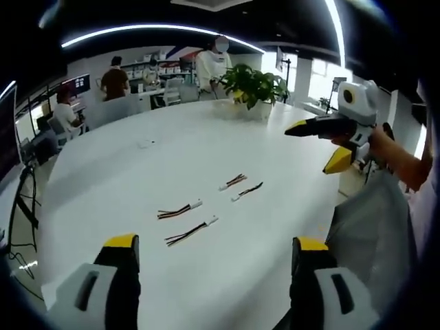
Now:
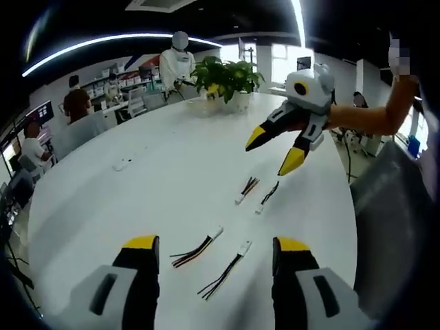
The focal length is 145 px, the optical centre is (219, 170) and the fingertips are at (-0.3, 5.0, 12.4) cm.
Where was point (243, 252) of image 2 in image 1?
[208, 223]
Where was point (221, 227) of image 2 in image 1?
[200, 201]
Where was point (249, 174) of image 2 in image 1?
[241, 171]
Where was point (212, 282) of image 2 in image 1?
[177, 236]
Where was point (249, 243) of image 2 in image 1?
[215, 217]
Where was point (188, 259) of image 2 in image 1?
[169, 215]
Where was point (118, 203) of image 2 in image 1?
[134, 171]
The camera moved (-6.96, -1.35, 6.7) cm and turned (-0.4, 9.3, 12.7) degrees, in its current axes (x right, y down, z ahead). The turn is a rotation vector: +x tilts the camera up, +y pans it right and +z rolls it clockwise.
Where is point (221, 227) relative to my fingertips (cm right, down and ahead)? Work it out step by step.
Same point in image 1: (200, 201)
Lens distortion: small
Corrected for the turn = (200, 201) rotated by (0.4, -9.3, -12.7) degrees = (183, 207)
Parallax in x = 183 - 221 = -38 px
Pixels from centre = 183 - 219 = -36 px
Depth = (focal length * move right - pixels from centre * move ahead) / parallax = (145 * (-6.96) - (-36) * 6.7) / (-38) = (-1009.2 - (-241.2)) / (-38) = -768 / (-38) = 20.2 cm
Right of the camera ~ 0.2 cm
Down from the camera ~ 8.4 cm
Offset = (right, down, depth) - fingertips = (0.2, 8.4, 20.2) - (-0.3, 5.0, 12.4) = (0.5, 3.4, 7.8) cm
Is that point where the fingertips would close? no
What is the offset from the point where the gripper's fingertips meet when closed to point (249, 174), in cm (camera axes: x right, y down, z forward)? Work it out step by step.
Same point in image 1: (241, 171)
Lens distortion: small
Corrected for the turn = (241, 171) rotated by (0.4, -9.3, -12.7) degrees = (217, 168)
Parallax in x = 217 - 249 = -32 px
Pixels from centre = 217 - 219 = -2 px
Depth = (focal length * move right - pixels from centre * move ahead) / parallax = (145 * (-6.96) - (-2) * 6.7) / (-32) = (-1009.2 - (-13.4)) / (-32) = -995.8 / (-32) = 31.1 cm
Right of the camera = (x - centre x) * depth / focal length = (249 - 219) * 31.1 / 145 = 6.4 cm
Down from the camera = (y - centre y) * depth / focal length = (174 - 170) * 31.1 / 145 = 0.9 cm
Offset = (right, down, depth) - fingertips = (6.4, 0.9, 31.1) - (-0.3, 5.0, 12.4) = (6.7, -4.1, 18.7) cm
Is that point where the fingertips would close? no
